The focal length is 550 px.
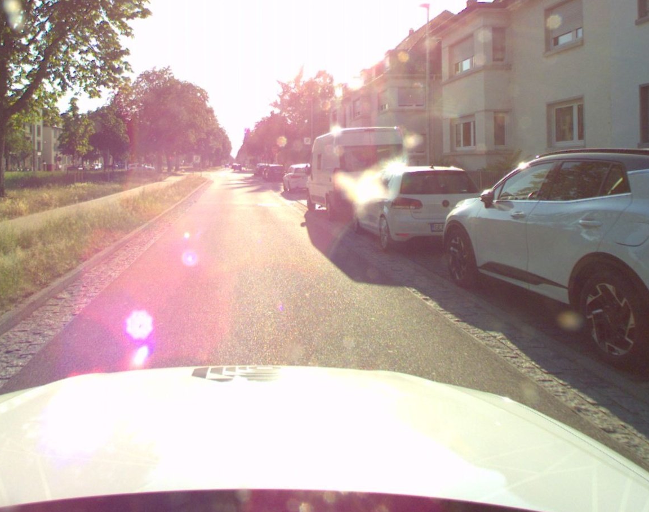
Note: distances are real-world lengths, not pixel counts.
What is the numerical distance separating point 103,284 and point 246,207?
39.4ft

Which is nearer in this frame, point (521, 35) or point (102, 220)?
point (102, 220)

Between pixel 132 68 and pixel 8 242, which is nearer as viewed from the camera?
pixel 8 242

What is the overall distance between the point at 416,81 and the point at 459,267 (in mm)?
30841

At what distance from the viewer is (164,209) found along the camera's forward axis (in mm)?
17343

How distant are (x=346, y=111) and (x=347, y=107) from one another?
49 cm

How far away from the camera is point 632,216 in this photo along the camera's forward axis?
441 centimetres

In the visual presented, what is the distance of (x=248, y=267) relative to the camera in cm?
770

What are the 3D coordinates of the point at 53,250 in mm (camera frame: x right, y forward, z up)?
(-4330, 8210, 47)

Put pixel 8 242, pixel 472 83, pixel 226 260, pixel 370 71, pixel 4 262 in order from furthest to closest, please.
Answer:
pixel 370 71, pixel 472 83, pixel 226 260, pixel 8 242, pixel 4 262

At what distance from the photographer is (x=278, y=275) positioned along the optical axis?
7096 millimetres

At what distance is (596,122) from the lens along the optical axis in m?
16.5

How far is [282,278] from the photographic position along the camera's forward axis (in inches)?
276

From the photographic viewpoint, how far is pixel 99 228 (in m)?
10.9

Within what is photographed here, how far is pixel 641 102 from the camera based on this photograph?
14.7m

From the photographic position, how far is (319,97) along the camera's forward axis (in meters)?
65.1

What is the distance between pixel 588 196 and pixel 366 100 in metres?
36.9

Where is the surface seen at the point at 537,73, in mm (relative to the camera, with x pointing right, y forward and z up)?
(6961, 19017, 6069)

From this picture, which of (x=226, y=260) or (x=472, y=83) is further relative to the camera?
(x=472, y=83)

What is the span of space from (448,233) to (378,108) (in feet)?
107

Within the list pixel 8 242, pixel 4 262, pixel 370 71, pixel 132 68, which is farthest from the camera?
pixel 370 71

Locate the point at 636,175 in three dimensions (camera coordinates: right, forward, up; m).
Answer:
(2.30, 4.57, 0.64)

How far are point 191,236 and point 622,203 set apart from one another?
26.3 ft
